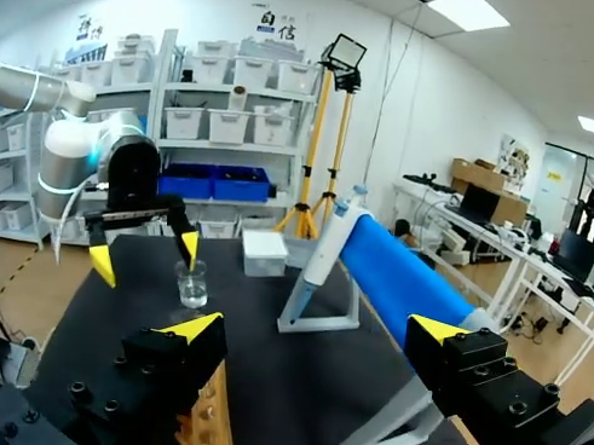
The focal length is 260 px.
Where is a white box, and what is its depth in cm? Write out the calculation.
Pixel: (265, 253)
Endpoints: (243, 253), (287, 253)
Apparent size = 287 - 243 = 44 px
Physical size ~ 10.6 cm
Depth = focal length * physical size / apparent size = 260 * 10.6 / 44 = 62.6 cm
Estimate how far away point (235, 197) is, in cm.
178.9
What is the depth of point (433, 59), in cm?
234.9
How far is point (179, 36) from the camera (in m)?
1.560
